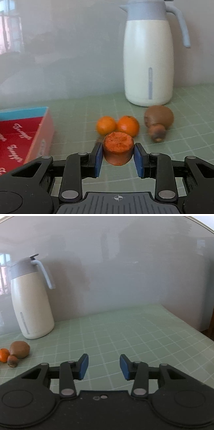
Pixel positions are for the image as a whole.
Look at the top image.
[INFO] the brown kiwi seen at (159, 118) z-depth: 30.0 cm
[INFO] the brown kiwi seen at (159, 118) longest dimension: 5.9 cm
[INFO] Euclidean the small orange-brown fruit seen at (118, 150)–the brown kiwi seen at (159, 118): 19.3 cm
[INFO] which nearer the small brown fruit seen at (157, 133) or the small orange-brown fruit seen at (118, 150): the small orange-brown fruit
